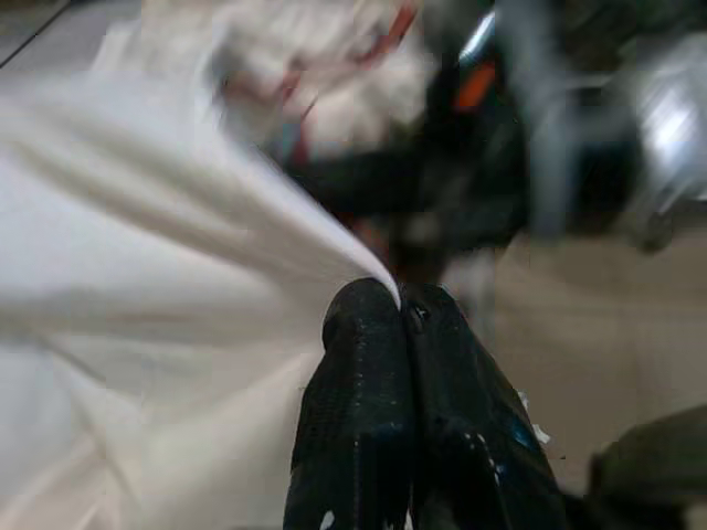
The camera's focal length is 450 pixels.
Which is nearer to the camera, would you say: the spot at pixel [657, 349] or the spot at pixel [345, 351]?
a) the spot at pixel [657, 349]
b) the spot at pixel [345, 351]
b
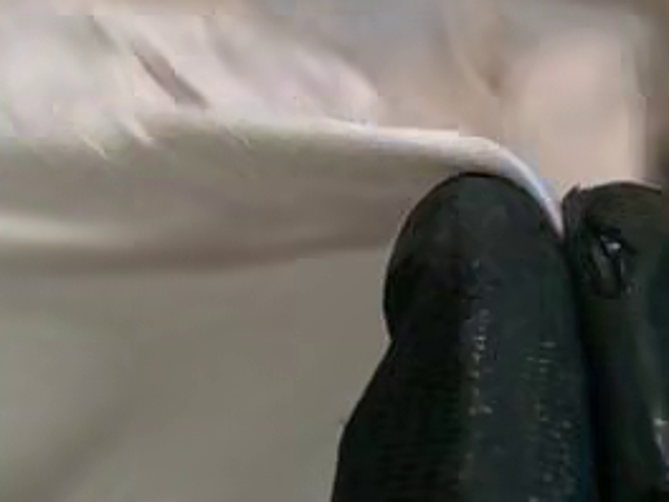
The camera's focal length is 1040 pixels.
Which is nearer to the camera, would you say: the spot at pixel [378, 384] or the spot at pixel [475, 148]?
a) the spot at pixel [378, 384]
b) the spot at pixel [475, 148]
a
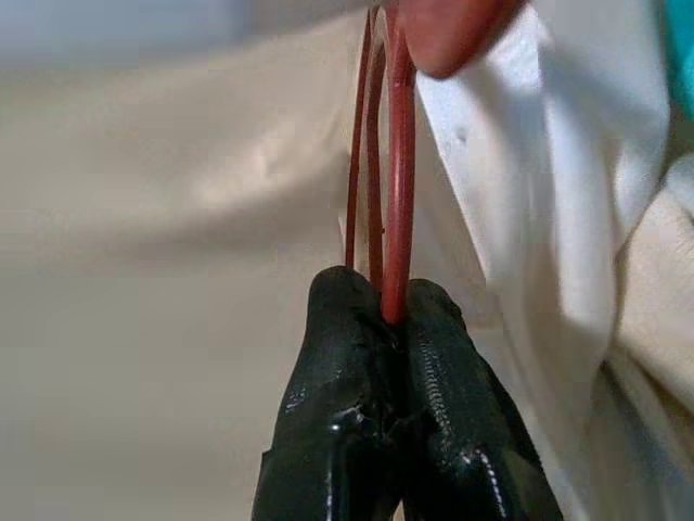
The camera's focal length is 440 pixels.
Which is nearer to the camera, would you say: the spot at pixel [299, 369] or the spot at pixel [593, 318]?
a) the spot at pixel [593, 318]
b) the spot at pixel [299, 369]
b
